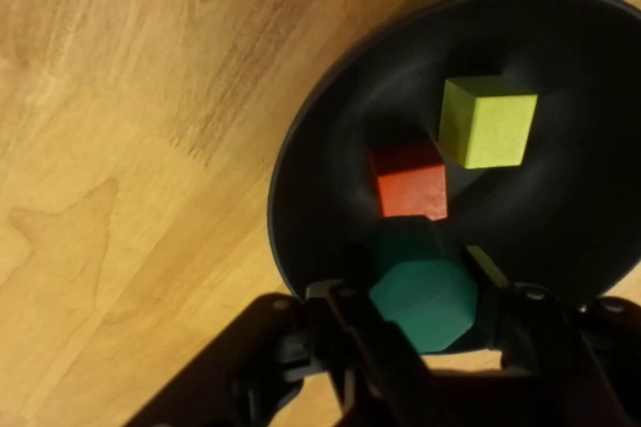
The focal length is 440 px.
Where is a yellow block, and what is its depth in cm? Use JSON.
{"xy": [501, 130], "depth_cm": 19.8}
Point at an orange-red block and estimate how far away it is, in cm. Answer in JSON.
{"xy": [412, 191], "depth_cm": 21.1}
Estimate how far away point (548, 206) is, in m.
0.233
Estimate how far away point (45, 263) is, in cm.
25.6
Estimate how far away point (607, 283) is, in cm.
20.9
